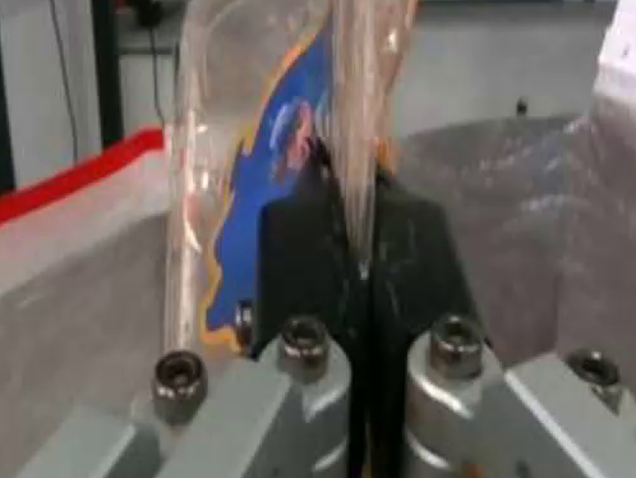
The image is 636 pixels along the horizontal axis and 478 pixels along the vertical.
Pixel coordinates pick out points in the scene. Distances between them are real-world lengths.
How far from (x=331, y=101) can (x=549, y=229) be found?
167 millimetres

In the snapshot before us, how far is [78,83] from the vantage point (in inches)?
47.06

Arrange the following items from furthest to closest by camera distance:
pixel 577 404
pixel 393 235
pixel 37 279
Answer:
pixel 37 279, pixel 393 235, pixel 577 404

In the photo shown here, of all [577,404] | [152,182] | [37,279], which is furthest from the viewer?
[152,182]

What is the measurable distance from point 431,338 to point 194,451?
0.039 meters

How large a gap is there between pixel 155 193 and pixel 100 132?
113.5 centimetres

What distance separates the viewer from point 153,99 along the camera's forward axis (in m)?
1.733

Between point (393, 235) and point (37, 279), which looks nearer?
point (393, 235)

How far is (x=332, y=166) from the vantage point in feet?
0.425

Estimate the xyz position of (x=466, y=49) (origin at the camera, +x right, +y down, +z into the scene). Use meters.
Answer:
(0.750, -0.726, 3.140)

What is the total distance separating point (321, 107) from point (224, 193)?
0.107ft

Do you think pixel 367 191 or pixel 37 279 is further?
pixel 37 279

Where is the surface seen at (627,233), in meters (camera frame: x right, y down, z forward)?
(0.123, -0.002, 0.252)

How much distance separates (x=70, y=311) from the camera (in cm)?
23.3

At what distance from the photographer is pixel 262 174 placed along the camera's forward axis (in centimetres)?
14.6

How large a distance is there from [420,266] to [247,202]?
52 millimetres

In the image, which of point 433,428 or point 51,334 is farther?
point 51,334

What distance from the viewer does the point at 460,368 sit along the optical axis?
0.091 m

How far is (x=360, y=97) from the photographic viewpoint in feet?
0.411

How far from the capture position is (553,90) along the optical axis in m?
3.239

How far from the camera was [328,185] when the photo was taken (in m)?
0.127

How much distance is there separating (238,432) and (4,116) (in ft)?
2.606

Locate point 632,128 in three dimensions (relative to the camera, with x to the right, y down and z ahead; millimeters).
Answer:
(119, -32, 239)
